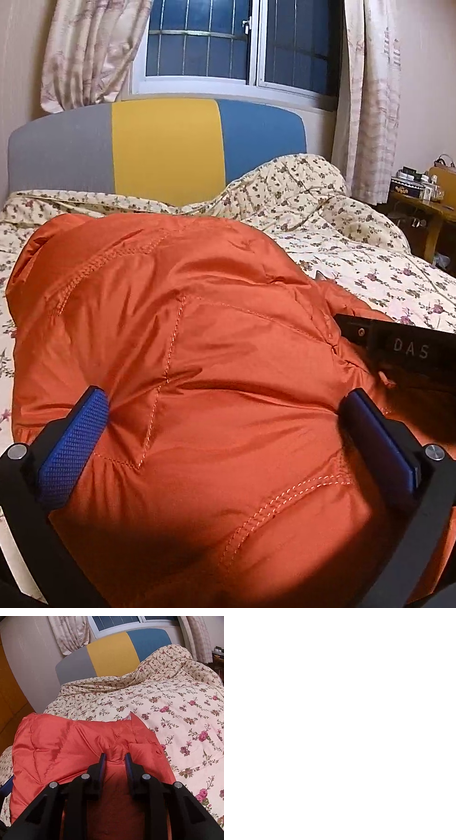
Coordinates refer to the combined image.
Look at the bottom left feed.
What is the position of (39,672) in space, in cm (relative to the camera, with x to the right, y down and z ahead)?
(-100.6, -77.2, 106.3)

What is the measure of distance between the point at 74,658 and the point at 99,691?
422mm

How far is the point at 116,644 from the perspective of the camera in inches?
26.80

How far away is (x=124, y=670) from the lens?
766 mm

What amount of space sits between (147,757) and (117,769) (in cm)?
3.6

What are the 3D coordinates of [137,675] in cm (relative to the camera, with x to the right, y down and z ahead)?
(19.5, -40.1, 71.9)

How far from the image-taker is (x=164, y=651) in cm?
63.5

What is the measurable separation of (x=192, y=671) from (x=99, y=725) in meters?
0.793

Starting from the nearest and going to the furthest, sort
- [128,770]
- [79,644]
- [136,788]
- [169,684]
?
[136,788]
[128,770]
[169,684]
[79,644]

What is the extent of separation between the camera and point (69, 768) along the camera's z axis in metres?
0.112

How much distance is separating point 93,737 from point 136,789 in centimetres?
9.3

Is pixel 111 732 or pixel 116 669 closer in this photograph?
pixel 111 732

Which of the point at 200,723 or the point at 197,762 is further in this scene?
the point at 200,723

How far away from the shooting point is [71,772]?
10.8cm

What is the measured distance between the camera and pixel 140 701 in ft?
0.965

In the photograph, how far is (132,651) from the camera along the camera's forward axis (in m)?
0.693

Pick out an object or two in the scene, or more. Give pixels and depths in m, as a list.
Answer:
- jacket [60,746]: 0.136 m
- floral quilt [192,722]: 0.175 m

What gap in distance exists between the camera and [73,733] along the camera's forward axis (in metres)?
0.149
